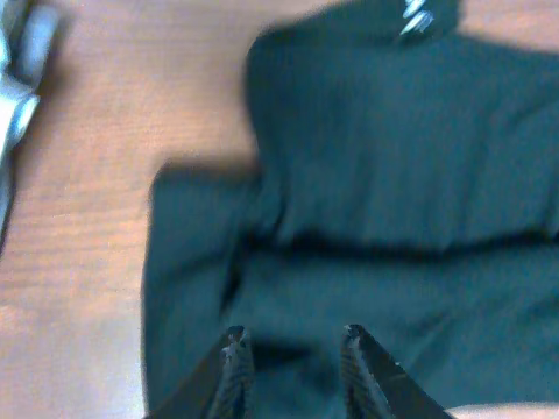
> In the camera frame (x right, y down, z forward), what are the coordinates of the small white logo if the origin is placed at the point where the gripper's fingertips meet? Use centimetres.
(10.5, -19.2, 22.5)
